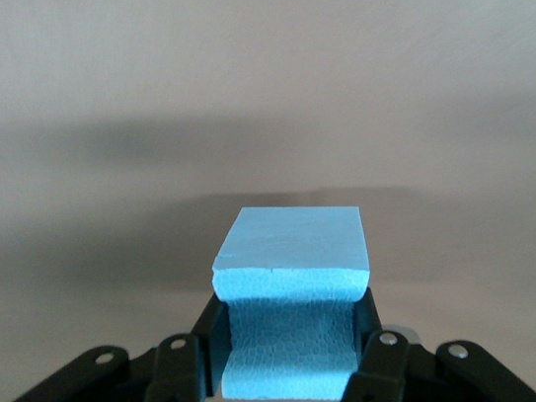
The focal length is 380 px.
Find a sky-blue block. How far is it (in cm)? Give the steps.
Location: (290, 268)
Edges: (227, 302), (352, 302)
Span in pixels = 352 - 227 = 125 px
Real span: about 4.7 cm
Depth = focal length * real span / span in pixels = 380 * 4.7 / 125 = 14.3 cm
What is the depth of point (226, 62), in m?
0.236
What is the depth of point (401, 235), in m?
0.261
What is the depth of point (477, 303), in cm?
27.2
